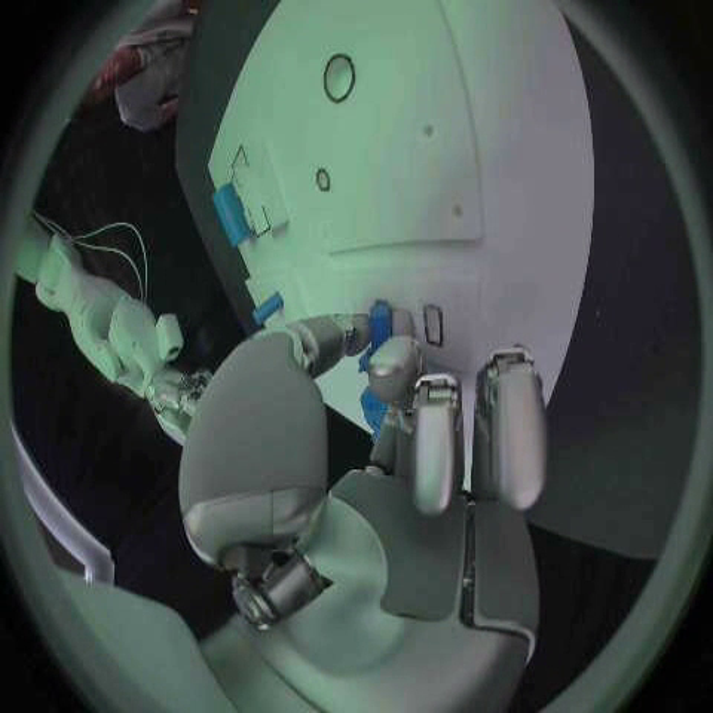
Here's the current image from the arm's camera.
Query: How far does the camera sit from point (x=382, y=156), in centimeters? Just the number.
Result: 7.9
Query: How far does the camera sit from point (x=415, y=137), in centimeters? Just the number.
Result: 6.6
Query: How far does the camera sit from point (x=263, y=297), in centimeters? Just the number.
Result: 27.0
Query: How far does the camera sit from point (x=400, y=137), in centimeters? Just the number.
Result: 6.9
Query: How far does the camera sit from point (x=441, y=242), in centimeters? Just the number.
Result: 9.0
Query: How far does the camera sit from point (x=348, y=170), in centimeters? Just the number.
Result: 9.4
